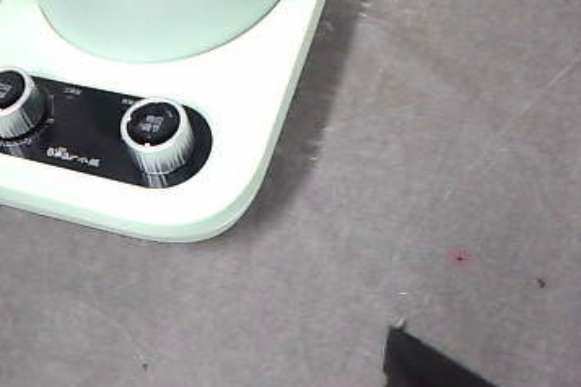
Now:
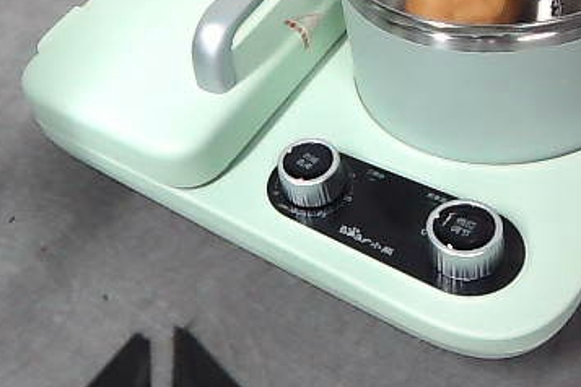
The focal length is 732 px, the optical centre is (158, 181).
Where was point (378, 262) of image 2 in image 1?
[88, 176]
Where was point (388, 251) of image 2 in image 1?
[94, 163]
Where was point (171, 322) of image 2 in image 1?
out of view
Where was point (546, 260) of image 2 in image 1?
[230, 137]
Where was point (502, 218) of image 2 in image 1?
[185, 108]
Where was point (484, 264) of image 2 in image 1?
[177, 153]
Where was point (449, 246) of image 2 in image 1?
[146, 144]
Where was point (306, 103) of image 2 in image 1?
out of view
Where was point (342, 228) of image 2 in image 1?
[49, 150]
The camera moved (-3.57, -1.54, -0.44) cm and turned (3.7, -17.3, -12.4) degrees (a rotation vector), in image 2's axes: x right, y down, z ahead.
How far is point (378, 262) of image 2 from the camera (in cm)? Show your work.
Match in image 1: (88, 176)
Lens distortion: small
Corrected for the turn = (88, 176) rotated by (-3.7, 17.3, 12.4) degrees = (307, 233)
Shift in x = 307 - 378 = -71 px
Pixels from centre = 307 - 158 = 149 px
Depth = (focal length * move right - pixels from centre * move ahead) / shift = (732 * (-3.57) - 149 * (-0.44)) / (-71) = (-2613.24 - (-65.56)) / (-71) = -2547.68 / (-71) = 35.9 cm
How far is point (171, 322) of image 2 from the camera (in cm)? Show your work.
Match in image 1: out of view, so can't triangulate
Depth by eye ~ 44.1 cm
